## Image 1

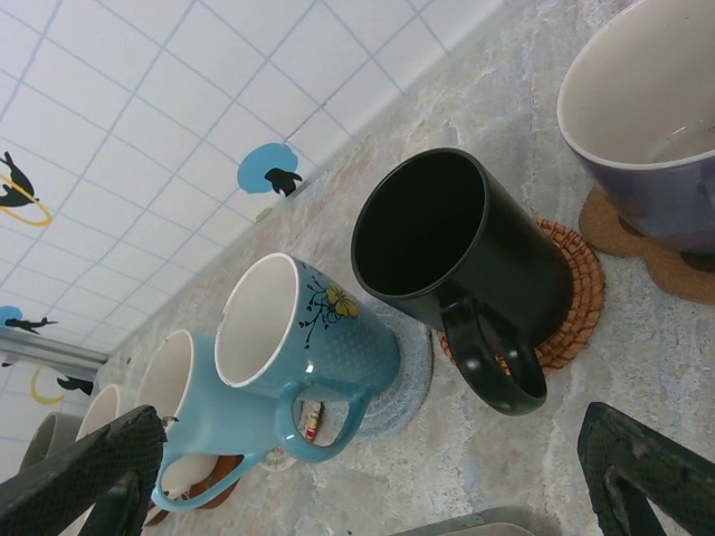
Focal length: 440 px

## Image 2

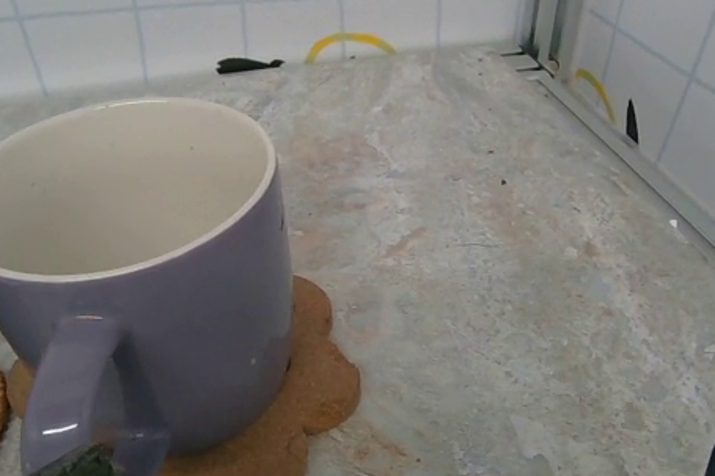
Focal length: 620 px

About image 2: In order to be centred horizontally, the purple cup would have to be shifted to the right.
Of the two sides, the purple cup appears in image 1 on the right.
